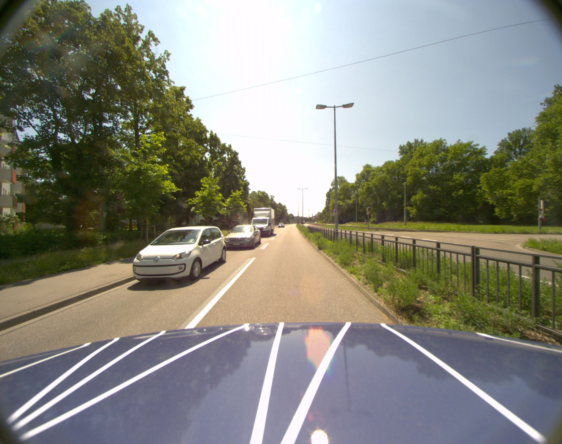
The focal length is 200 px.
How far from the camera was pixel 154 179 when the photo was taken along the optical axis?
986 centimetres

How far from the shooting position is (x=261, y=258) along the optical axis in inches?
364

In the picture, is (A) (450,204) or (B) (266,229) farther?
(A) (450,204)

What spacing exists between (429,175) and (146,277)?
223ft

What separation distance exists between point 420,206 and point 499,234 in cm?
4204

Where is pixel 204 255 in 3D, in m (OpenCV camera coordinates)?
(-2.39, 0.96, 6.06)

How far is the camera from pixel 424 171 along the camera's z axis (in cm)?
5365

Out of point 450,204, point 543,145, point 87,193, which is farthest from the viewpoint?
point 450,204

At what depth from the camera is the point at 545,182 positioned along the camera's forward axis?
2854 cm

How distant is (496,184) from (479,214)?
16844mm

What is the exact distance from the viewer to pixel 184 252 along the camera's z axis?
544cm

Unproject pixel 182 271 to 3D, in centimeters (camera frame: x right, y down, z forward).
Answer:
(-252, 120, 499)

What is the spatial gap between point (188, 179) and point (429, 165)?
59.5 metres

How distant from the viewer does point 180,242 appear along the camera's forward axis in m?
6.97

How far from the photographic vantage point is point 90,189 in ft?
36.3

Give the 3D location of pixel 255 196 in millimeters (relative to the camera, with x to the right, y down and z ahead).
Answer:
(-8323, -8595, 61144)

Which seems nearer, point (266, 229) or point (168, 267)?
point (168, 267)

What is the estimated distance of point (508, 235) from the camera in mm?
18425

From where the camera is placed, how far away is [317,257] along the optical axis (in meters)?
9.01

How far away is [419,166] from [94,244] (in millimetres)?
69757

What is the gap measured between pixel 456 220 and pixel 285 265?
2620 inches

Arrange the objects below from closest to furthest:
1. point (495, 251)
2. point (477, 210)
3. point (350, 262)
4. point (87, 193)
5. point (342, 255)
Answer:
point (350, 262) < point (342, 255) < point (495, 251) < point (87, 193) < point (477, 210)

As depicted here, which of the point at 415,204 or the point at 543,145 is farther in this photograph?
the point at 415,204
